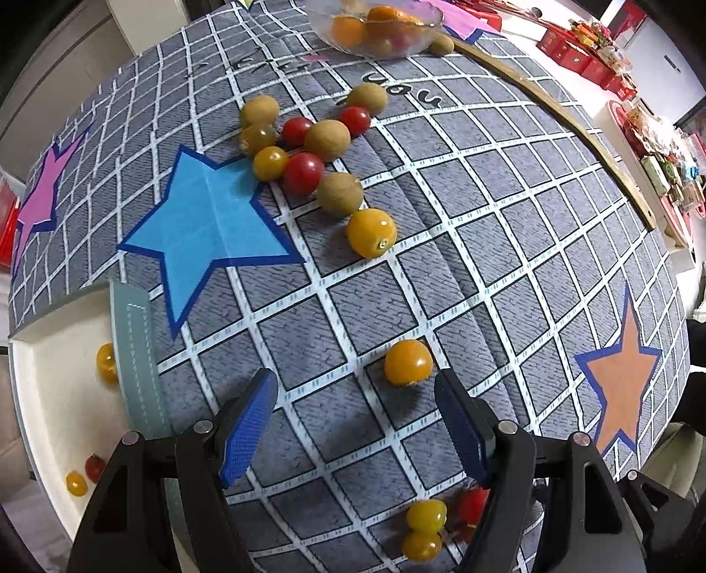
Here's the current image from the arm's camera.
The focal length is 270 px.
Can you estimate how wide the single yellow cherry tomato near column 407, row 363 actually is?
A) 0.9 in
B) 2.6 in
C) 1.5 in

A)

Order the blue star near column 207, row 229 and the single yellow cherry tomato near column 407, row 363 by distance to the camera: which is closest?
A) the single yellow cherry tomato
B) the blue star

A)

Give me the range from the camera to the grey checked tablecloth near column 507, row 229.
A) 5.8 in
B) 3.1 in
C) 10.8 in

A)

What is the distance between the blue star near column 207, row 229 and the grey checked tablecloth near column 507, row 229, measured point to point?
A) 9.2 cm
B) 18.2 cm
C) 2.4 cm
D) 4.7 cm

B)

